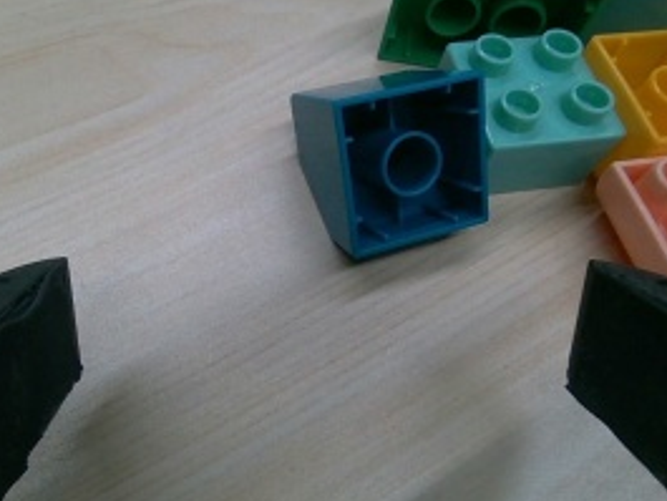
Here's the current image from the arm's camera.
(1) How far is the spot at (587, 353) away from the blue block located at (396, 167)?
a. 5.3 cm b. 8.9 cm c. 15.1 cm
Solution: a
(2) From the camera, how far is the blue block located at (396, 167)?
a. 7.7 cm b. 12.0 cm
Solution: b
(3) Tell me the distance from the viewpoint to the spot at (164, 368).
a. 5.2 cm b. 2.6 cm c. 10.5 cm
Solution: c
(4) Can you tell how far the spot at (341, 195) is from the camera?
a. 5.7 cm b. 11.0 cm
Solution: b
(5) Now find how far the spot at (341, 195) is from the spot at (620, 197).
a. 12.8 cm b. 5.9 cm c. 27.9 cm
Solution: b
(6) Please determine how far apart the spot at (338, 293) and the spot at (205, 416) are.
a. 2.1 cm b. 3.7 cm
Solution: b
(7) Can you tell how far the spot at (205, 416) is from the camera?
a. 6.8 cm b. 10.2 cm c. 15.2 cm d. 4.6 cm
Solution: b
